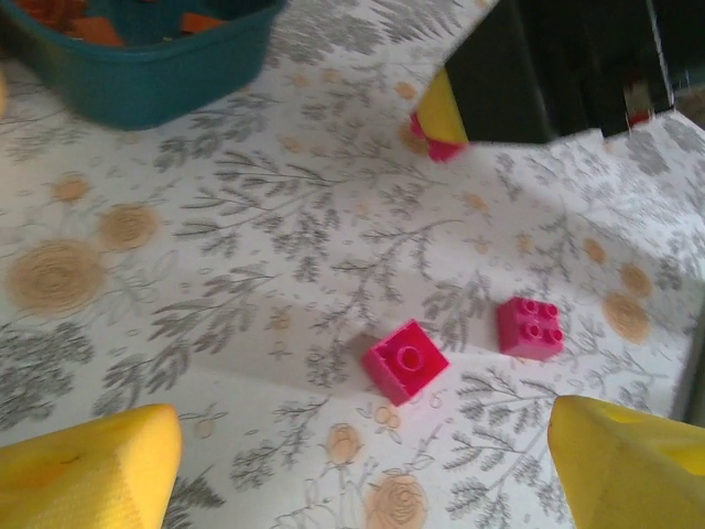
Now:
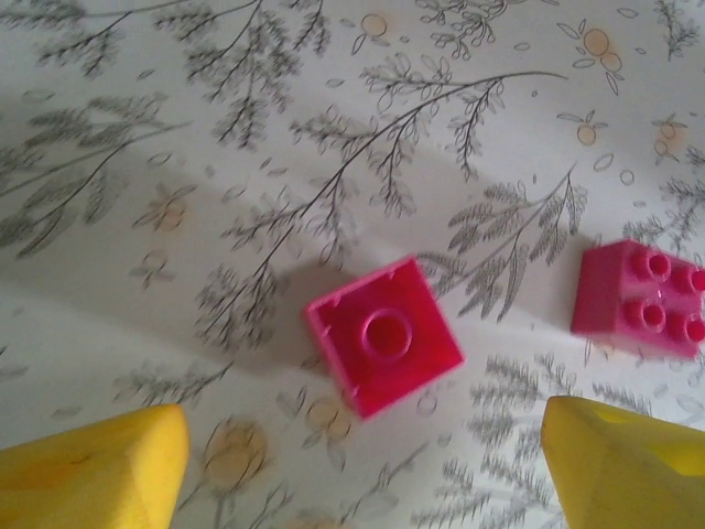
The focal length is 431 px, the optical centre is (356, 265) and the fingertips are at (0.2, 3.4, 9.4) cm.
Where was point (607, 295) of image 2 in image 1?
[511, 326]
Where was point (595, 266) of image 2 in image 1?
[502, 314]
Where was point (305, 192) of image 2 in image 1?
[346, 300]
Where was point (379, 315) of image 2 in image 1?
[405, 349]
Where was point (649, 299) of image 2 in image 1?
[530, 323]
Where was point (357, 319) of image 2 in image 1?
[395, 352]
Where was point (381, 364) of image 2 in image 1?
[412, 373]
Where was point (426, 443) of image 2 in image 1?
[441, 423]
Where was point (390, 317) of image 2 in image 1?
[410, 350]
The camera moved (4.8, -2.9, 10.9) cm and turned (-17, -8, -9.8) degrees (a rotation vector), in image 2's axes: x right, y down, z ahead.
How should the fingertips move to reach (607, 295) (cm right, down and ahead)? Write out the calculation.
Match in image 1: (511, 326)
Lens distortion: small
With the camera's turn undone = (511, 326) rotated by (17, 8, 9.8) degrees = (579, 230)
Disparity in y = 230 - 295 = -65 px
Pixels from centre = 230 - 265 = -35 px
Depth = (focal length × move down - pixels from centre × move ahead) / disparity = (431 × (-2.9) - (-35) × 10.9) / (-65) = (-1249.9 - (-381.5)) / (-65) = -868.4 / (-65) = 13.4 cm
Right of the camera = (x - centre x) × depth / focal length = (607 - 356) × 13.4 / 431 = 7.8 cm
Down from the camera = (y - centre y) × depth / focal length = (295 - 265) × 13.4 / 431 = 0.9 cm
From the fingertips = (right, down, depth) - fingertips = (7.8, 0.9, 13.4) - (0.2, 3.4, 9.4) = (7.6, -2.5, 4.0) cm
Between the fingers? no
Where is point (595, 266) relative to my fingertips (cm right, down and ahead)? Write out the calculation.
Match in image 1: (502, 314)
Lens distortion: small
With the camera's turn undone = (502, 314) rotated by (17, 8, 9.8) degrees = (573, 216)
Disparity in y = 216 - 266 = -50 px
Pixels from centre = 216 - 265 = -49 px
Depth = (focal length × move down - pixels from centre × move ahead) / disparity = (431 × (-2.9) - (-49) × 10.9) / (-50) = (-1249.9 - (-534.1)) / (-50) = -715.8 / (-50) = 14.3 cm
Right of the camera = (x - centre x) × depth / focal length = (595 - 356) × 14.3 / 431 = 7.9 cm
Down from the camera = (y - centre y) × depth / focal length = (266 - 265) × 14.3 / 431 = 0.0 cm
From the fingertips = (right, down, depth) - fingertips = (7.9, 0.0, 14.3) - (0.2, 3.4, 9.4) = (7.7, -3.4, 4.9) cm
Between the fingers? no
